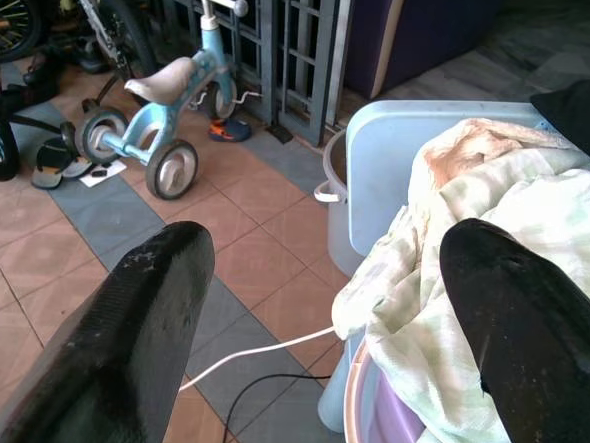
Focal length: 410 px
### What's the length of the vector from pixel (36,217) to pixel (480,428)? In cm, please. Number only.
117

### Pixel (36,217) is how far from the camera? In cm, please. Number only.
106

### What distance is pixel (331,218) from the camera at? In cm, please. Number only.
93

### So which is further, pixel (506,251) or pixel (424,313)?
pixel (424,313)

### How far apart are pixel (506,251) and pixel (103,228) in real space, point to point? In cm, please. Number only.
111

